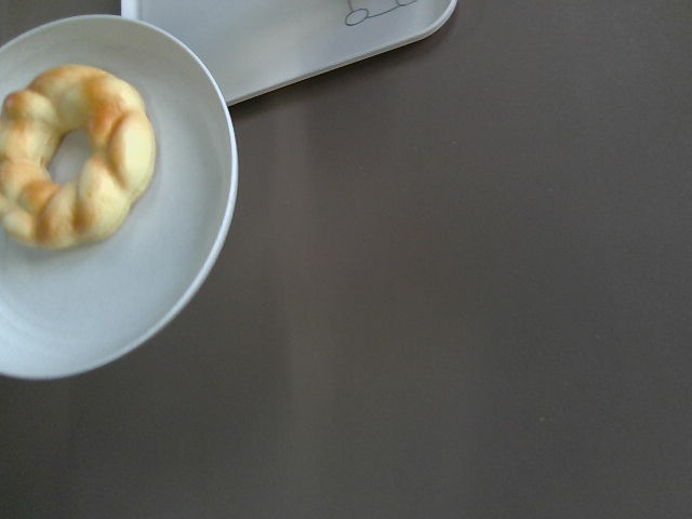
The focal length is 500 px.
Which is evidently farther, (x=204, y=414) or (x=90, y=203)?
(x=204, y=414)

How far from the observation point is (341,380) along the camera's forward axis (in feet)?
1.15

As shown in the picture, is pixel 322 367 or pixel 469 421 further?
pixel 322 367

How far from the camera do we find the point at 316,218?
373mm

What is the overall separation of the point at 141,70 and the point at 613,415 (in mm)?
328

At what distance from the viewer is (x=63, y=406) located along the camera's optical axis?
1.475ft

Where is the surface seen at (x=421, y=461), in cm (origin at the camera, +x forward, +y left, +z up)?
(32.0, -4.7, -13.0)

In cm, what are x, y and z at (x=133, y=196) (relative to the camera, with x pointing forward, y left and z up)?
(25.8, 11.1, 3.2)

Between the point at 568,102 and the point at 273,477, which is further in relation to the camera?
the point at 273,477

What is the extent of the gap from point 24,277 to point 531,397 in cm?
29.6

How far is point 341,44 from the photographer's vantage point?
384mm

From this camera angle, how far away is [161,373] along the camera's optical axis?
410 millimetres

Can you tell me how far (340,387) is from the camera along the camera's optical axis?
348 millimetres

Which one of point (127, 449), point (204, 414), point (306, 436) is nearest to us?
point (306, 436)

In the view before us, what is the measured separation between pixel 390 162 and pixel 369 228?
0.05 metres

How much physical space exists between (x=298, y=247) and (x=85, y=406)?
0.24 metres

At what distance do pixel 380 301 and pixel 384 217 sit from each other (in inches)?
2.31

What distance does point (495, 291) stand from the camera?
0.32 m

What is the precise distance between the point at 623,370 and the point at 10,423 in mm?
524

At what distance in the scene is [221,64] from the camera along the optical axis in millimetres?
427

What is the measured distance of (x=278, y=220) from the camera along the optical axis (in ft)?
1.27

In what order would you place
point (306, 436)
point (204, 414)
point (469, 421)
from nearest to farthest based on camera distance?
1. point (469, 421)
2. point (306, 436)
3. point (204, 414)

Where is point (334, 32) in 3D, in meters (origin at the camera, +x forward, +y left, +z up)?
(0.389, 0.010, 0.175)
